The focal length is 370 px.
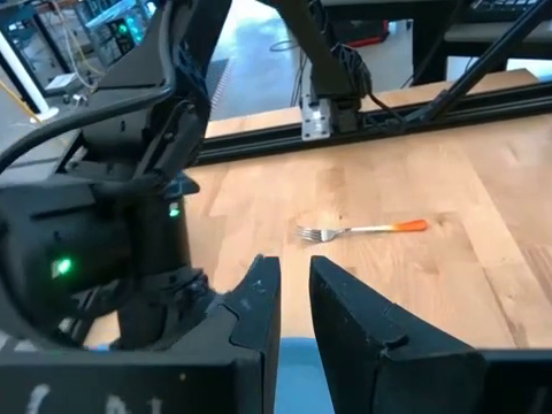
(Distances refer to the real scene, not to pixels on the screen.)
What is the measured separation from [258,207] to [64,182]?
0.395 meters

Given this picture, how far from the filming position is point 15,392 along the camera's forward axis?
0.035 m

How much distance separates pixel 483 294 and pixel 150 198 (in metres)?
0.355

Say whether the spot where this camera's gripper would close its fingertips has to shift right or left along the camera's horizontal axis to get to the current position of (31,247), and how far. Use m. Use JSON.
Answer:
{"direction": "left", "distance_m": 0.122}

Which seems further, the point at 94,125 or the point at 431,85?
the point at 431,85

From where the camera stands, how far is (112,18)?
3.896m

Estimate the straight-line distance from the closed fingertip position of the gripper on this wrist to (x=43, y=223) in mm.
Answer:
141

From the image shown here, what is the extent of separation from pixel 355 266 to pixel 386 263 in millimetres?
37

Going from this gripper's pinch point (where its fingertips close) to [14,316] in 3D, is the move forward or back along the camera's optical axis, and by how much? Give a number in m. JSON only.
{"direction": "forward", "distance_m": 0.059}

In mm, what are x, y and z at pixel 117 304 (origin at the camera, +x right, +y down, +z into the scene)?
(-102, 62, 235)

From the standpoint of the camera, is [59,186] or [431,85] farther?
[431,85]

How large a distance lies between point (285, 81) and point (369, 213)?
8.846 feet

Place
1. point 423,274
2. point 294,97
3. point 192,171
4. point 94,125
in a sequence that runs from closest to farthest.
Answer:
point 94,125
point 423,274
point 192,171
point 294,97

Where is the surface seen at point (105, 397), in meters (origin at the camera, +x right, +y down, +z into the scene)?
(-0.017, 0.019, 0.036)

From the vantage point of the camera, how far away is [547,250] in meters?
0.422

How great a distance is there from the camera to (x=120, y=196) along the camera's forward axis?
0.212m

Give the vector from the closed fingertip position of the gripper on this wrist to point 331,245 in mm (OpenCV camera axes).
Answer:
(66, 31, 387)

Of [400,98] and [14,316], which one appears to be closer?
[14,316]

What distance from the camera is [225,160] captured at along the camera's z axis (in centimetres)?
71.2

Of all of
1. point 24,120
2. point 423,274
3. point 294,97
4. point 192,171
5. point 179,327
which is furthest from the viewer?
point 24,120

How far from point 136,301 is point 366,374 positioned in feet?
0.682

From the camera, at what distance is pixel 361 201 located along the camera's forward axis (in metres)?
0.546

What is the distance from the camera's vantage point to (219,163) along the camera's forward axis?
714 millimetres

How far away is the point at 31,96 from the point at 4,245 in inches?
164.47

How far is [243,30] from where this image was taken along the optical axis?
4.367m

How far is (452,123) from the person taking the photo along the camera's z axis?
633mm

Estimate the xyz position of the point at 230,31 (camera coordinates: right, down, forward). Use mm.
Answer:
(-545, -2087, 4429)
